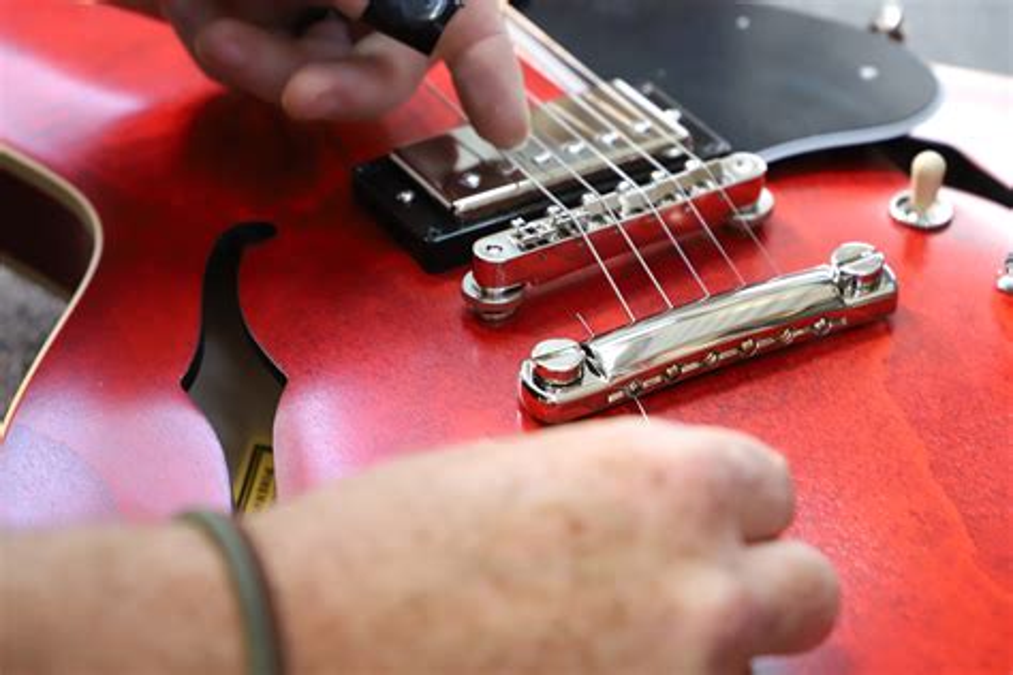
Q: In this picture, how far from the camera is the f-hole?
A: I'd estimate 52.6 cm.
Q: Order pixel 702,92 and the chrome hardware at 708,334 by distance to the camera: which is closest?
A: That's the chrome hardware at 708,334.
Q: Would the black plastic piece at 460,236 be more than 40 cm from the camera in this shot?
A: yes
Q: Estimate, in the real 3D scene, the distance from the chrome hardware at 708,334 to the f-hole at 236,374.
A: It's about 12.6 cm.
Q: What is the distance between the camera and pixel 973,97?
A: 60.2 cm from the camera.
